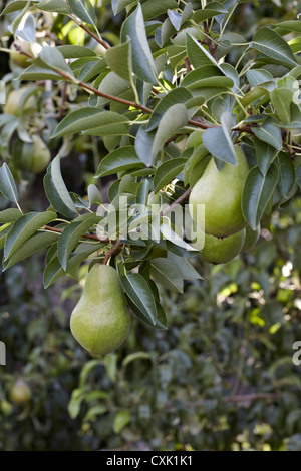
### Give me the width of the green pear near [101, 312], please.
Approximately 2.6in.

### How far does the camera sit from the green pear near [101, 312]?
Approximately 41.9in.

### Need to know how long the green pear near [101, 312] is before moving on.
Approximately 4.2in.

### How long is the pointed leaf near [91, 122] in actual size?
Approximately 2.7in.

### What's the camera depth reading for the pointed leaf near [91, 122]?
Approximately 35.2in.

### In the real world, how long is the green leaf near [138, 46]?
Approximately 2.8in.

